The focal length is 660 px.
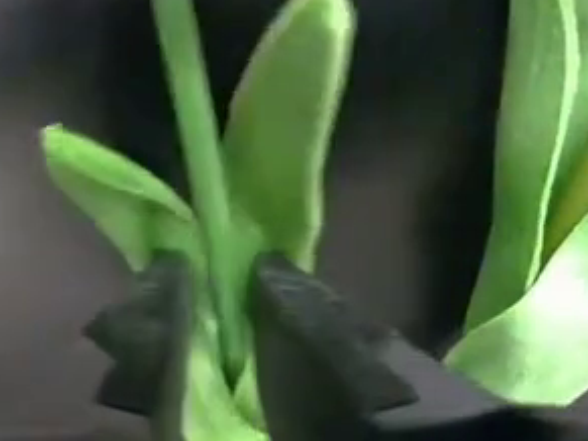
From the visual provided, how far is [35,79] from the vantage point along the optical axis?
0.096m

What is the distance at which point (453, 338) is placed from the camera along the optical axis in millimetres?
132

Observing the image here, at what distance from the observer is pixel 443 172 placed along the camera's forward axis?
11.7 centimetres

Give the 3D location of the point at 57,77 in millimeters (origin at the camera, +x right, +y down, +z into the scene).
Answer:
(-37, -22, 96)

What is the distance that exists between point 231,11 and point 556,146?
5.1cm

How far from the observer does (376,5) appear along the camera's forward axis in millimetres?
99

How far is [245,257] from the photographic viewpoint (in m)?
0.107

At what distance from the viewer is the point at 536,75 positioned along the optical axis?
3.92 inches

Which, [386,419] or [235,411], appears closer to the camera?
[386,419]

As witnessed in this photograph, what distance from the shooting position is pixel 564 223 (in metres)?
0.110

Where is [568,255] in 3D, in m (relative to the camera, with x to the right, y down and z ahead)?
(0.041, 0.005, 0.112)

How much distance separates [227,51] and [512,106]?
44 mm

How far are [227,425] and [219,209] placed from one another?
0.045 m

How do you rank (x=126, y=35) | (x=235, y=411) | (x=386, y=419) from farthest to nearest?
(x=235, y=411), (x=126, y=35), (x=386, y=419)

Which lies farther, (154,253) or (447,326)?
(447,326)

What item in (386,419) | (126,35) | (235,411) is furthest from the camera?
(235,411)

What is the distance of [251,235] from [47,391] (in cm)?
5.3

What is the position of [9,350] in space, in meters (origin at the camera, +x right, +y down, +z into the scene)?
(-0.056, 0.026, 0.123)

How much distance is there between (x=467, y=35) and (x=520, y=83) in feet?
0.035

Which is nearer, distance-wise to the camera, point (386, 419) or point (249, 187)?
point (386, 419)

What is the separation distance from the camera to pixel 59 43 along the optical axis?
94 mm

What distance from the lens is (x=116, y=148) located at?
10.2cm

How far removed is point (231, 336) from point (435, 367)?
46mm
